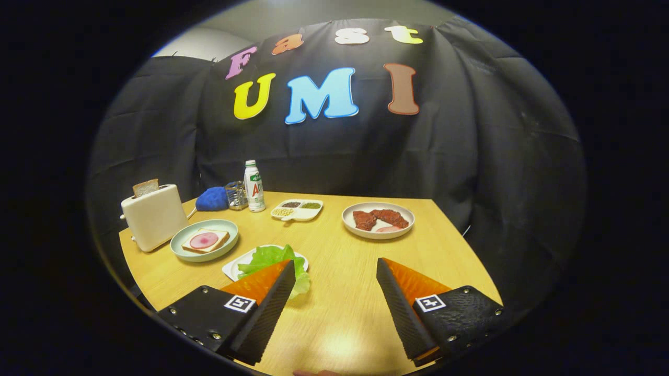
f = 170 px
[request] Is it more than 1 m from the camera to the spot at pixel <291, 71>? True or false?
[reply] False.
[request] For the spot at pixel <299, 175> and the spot at pixel <246, 290>, which is farther from the camera?
[reply] Of the spot at pixel <299, 175> and the spot at pixel <246, 290>, the more remote from the camera is the spot at pixel <299, 175>.
[request] Tell me the distance from the viewpoint to the spot at pixel <421, 174>. Use meters. A rough figure will do.
[reply] In camera coordinates, the spot at pixel <421, 174> has a depth of 0.59 m.
[request] The spot at pixel <203, 125> or the spot at pixel <388, 120>, farther from camera?
[reply] Given the spot at pixel <203, 125> and the spot at pixel <388, 120>, the farther one from the lens is the spot at pixel <203, 125>.
[request] From the camera, how far is the spot at pixel <416, 93>? Use meters. A rough figure will do.
[reply] The picture puts the spot at pixel <416, 93> at a depth of 0.48 m.
